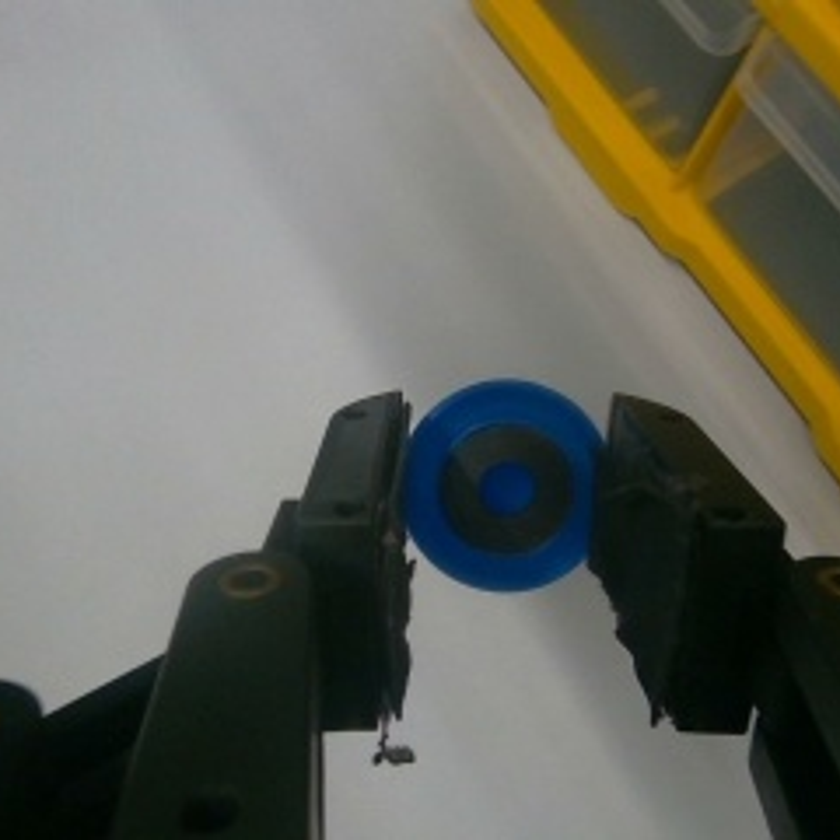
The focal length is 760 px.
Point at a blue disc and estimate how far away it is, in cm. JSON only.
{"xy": [505, 446], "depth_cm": 8.7}
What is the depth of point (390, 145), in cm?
31.8
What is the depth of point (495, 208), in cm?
31.1
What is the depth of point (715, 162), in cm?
26.2
